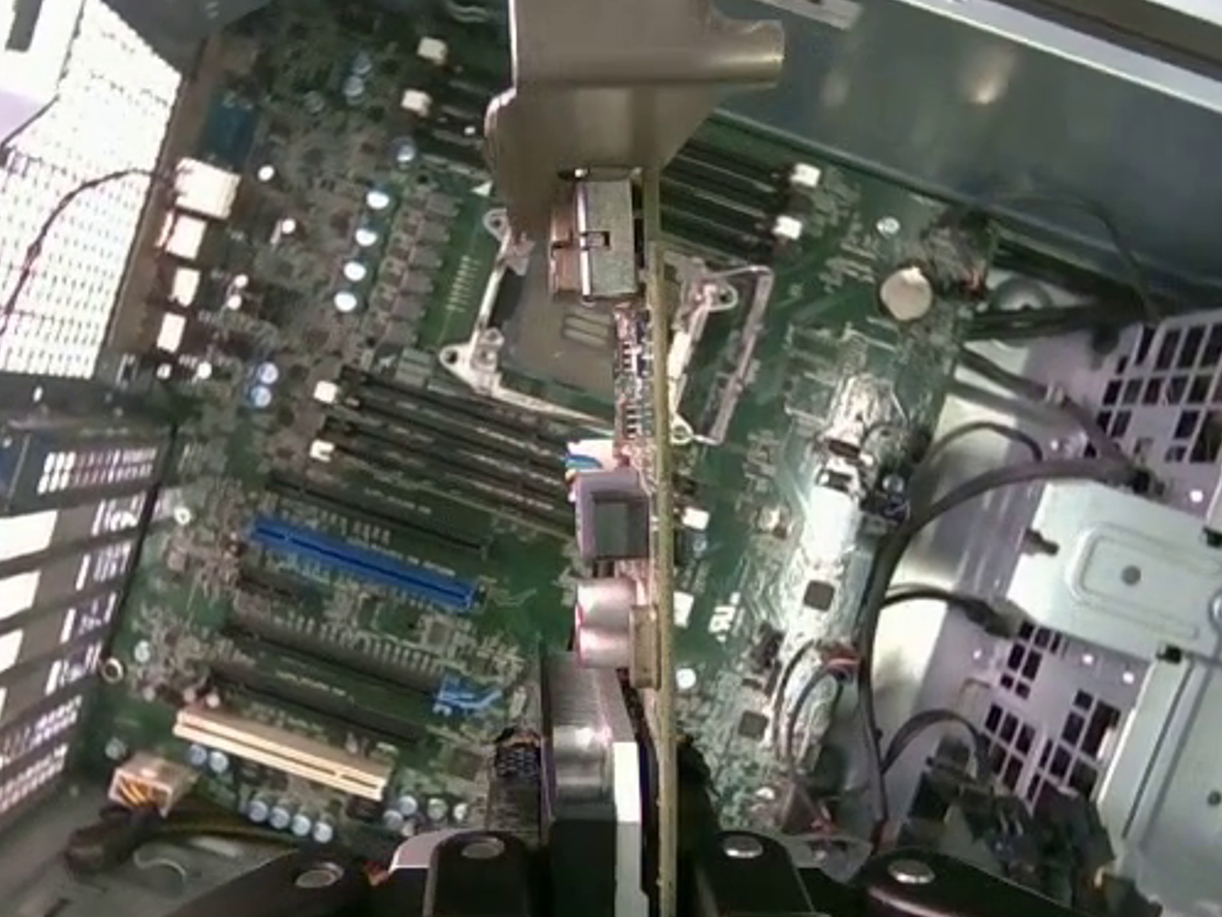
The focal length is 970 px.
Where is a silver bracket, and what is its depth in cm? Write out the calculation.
Pixel: (1122, 571)
Endpoints: (1126, 656), (1177, 512)
Apparent size = sqrt((1177 - 1126)**2 + (656 - 512)**2) = 153 px
True size ~ 4.8 cm
Depth = focal length * true size / apparent size = 970 * 4.8 / 153 = 30.4 cm
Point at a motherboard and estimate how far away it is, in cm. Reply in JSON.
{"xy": [355, 583], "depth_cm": 38.7}
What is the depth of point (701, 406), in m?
0.38
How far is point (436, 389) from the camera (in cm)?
38.0
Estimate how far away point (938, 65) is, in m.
0.26
